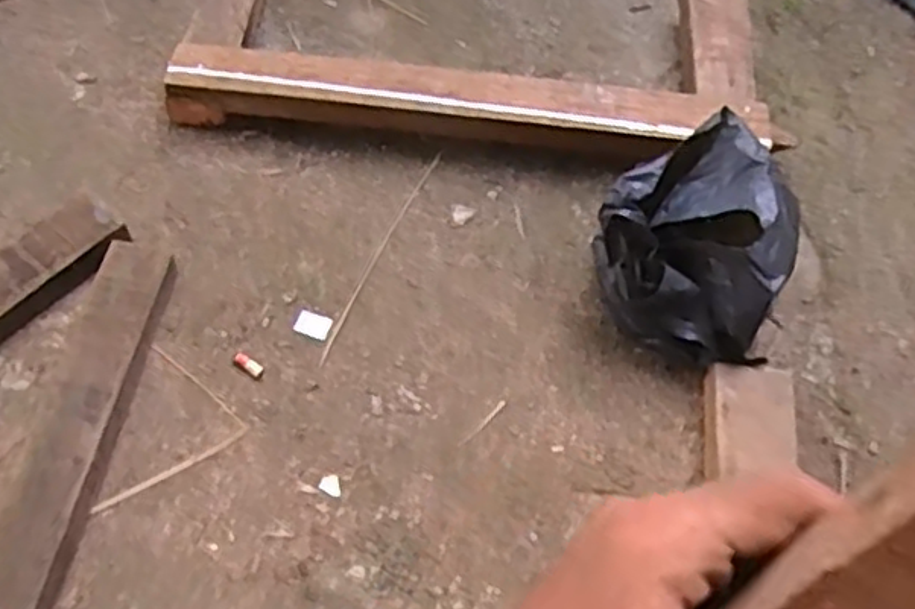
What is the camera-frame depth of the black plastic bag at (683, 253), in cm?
73.9
